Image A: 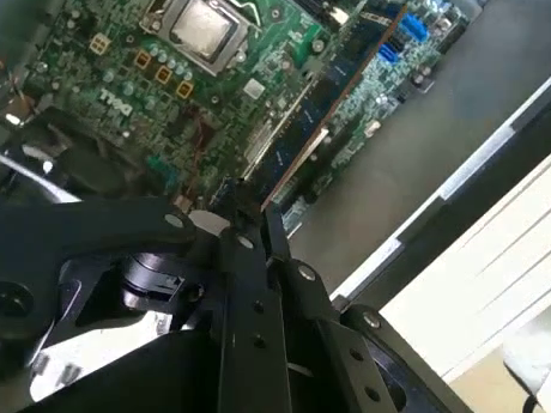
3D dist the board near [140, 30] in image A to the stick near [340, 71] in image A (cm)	23.9
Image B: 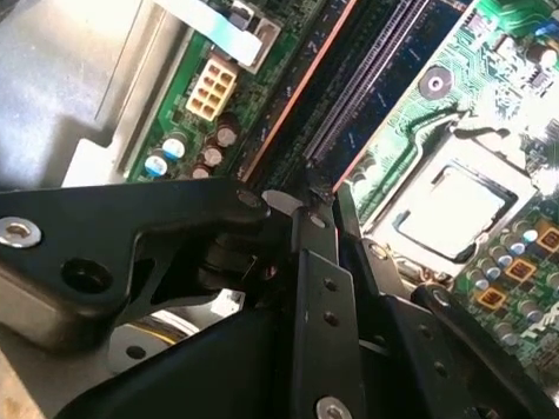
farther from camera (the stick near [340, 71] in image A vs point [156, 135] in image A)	point [156, 135] in image A
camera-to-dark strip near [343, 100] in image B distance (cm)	16.1
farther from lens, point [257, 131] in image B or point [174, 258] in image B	point [257, 131] in image B
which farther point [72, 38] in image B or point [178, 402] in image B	point [72, 38] in image B
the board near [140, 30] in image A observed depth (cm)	34.2
